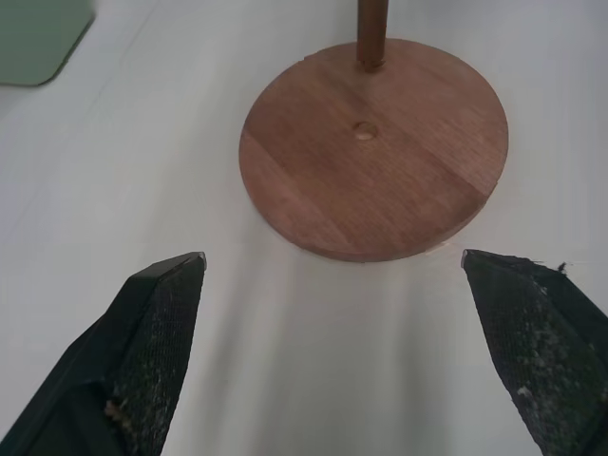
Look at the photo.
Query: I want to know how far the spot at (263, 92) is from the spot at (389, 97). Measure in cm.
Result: Around 7.5cm.
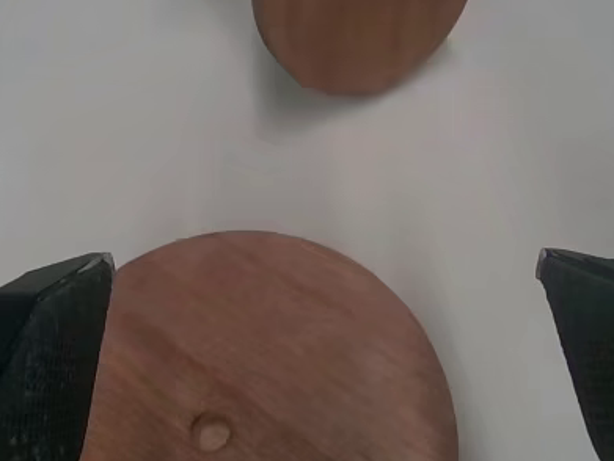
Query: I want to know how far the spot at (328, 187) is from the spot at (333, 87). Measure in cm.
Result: Around 4.0cm.
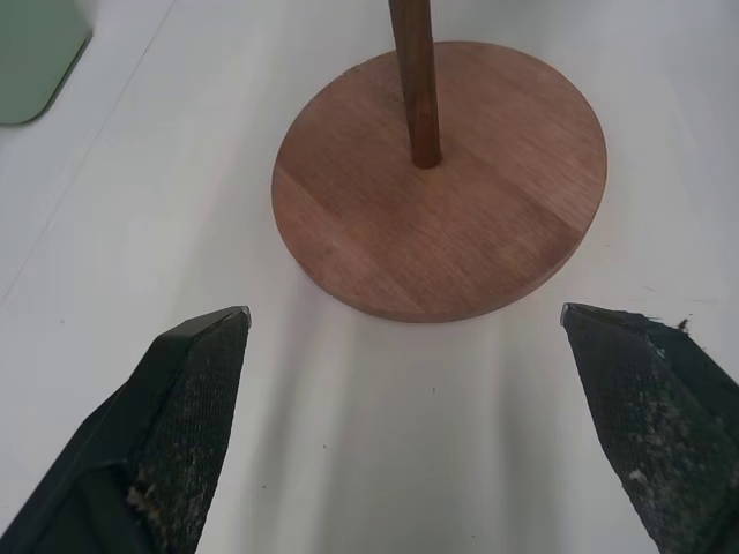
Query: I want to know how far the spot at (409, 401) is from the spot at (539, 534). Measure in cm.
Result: Around 5.9cm.
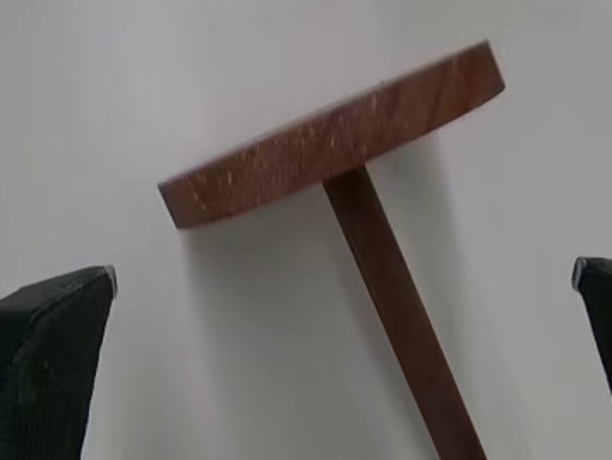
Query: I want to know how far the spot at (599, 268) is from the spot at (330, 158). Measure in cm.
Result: Around 5.4cm.
